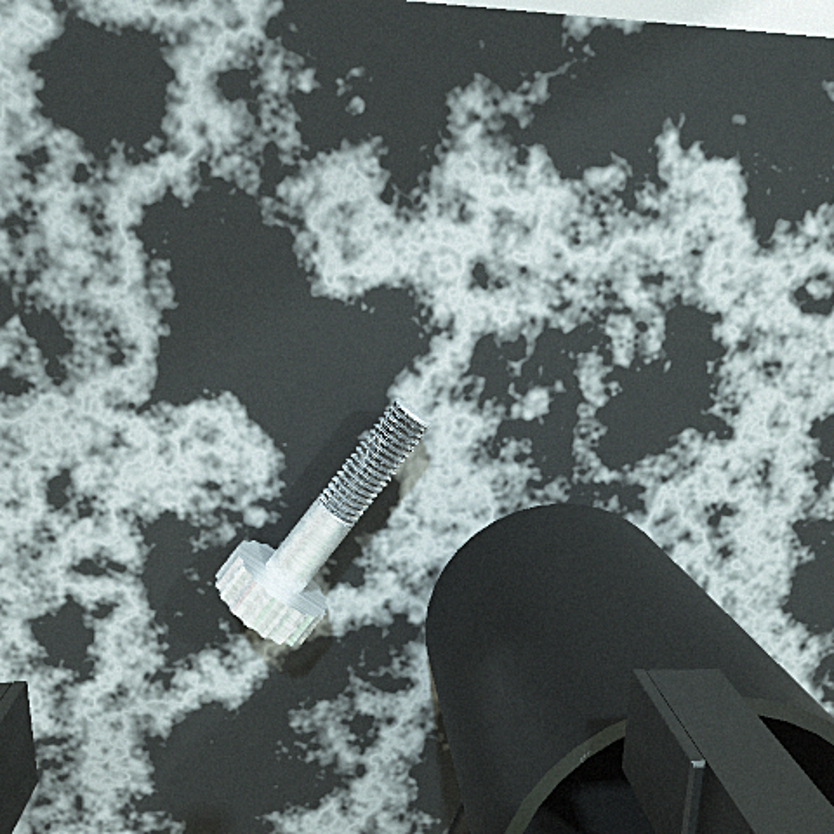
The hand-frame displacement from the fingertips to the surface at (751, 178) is 107 mm right, 74 mm up and 116 mm forward.
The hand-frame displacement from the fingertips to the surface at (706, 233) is 97 mm right, 60 mm up and 115 mm forward.
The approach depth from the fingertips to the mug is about 41 mm.
